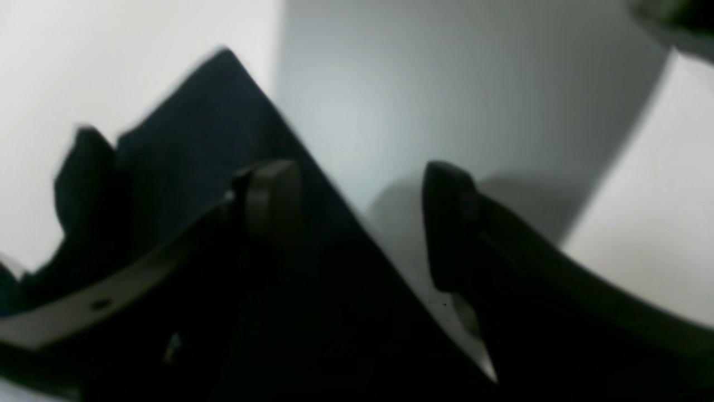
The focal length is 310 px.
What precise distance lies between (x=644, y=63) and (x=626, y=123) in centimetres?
3.0

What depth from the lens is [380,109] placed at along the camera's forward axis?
0.169 meters

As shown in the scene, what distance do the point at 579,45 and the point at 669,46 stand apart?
0.038m

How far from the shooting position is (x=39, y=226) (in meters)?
0.214

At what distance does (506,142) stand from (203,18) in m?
0.206

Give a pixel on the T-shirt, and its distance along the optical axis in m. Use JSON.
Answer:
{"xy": [224, 139], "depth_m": 0.171}

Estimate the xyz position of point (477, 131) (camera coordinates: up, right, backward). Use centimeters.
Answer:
(3.6, 6.1, -15.6)

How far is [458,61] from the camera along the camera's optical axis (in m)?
0.161

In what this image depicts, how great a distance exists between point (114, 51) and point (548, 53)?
11.15 inches

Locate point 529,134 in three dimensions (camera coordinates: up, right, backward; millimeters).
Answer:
(33, 84, -150)

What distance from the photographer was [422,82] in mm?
165

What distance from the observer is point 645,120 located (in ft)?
0.456

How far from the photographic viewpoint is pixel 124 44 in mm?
219

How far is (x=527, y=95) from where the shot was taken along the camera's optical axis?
0.151m

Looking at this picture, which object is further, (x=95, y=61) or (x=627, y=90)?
(x=95, y=61)

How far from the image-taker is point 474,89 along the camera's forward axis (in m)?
0.158

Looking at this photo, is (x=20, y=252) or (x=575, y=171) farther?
(x=20, y=252)
